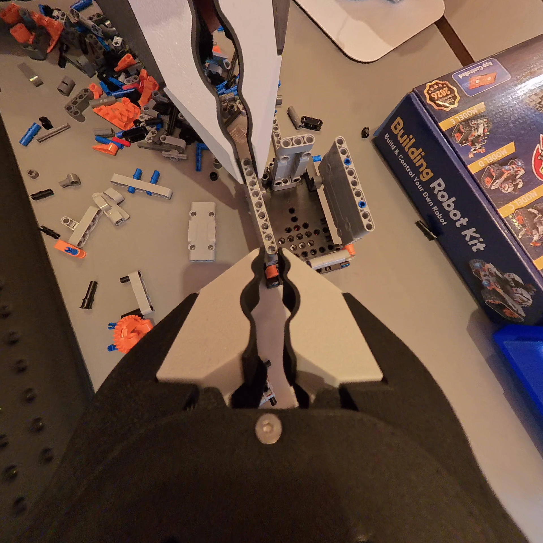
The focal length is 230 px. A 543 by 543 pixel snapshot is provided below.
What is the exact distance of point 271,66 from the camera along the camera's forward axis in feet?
0.393

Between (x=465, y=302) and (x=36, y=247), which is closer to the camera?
(x=36, y=247)

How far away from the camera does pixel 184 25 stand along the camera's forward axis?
4.19 inches

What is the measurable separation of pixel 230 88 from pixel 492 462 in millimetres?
437

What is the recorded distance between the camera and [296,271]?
10.8cm

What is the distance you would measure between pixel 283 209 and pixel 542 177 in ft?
0.703

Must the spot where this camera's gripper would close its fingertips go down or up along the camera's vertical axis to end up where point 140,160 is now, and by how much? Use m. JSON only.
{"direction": "up", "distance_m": 0.094}

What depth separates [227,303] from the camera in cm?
8.9

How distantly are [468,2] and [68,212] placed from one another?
0.548m

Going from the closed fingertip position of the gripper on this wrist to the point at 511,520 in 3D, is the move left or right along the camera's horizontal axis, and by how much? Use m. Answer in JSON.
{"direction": "right", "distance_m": 0.043}

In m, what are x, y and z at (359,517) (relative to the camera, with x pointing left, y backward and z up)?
(-0.015, -0.038, -0.042)

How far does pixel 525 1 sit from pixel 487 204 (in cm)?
38.5

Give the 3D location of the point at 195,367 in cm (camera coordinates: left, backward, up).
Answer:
(2.2, -6.6, -2.8)

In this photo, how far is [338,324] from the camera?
8.0 centimetres

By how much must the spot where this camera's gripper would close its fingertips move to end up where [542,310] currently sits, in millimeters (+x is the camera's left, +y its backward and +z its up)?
(-213, -27, -46)

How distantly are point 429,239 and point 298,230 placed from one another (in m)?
0.142

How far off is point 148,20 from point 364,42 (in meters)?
0.283

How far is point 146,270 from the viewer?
20.6 centimetres

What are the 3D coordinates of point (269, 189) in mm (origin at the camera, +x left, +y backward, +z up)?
(1, -202, 72)

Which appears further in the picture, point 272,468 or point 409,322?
point 409,322

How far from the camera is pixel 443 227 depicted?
0.726 ft

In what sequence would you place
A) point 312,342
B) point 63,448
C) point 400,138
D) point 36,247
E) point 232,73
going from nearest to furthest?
point 312,342 → point 63,448 → point 36,247 → point 400,138 → point 232,73

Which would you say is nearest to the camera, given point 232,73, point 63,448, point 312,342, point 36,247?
point 312,342

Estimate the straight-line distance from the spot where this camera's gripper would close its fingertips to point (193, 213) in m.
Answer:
0.106

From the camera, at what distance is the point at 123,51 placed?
0.238m

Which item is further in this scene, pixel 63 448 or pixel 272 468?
pixel 63 448

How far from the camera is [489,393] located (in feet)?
0.699
